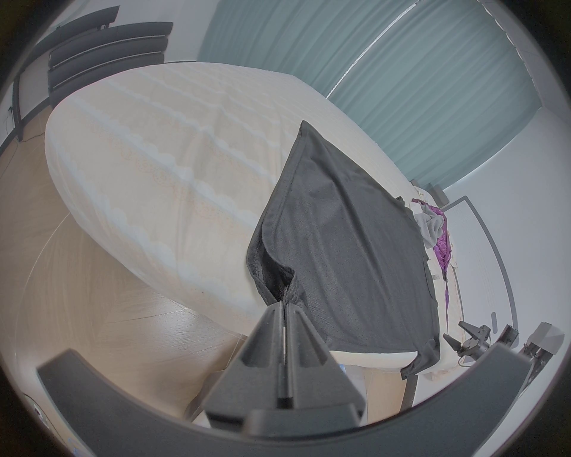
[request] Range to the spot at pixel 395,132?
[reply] About 1.183 m.
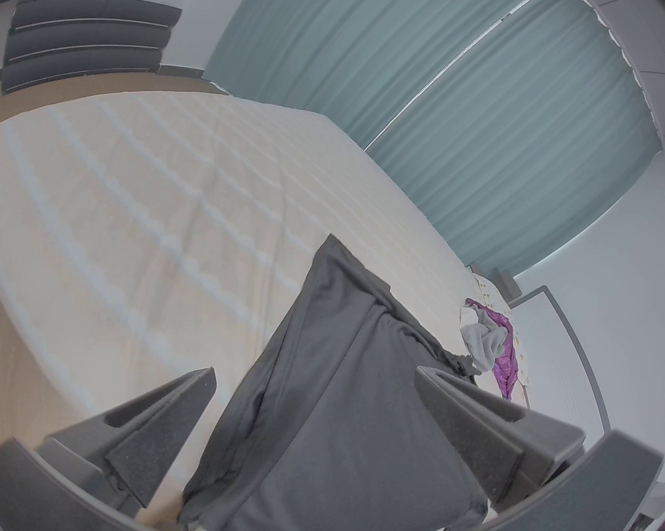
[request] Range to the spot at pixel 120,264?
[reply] About 0.139 m.
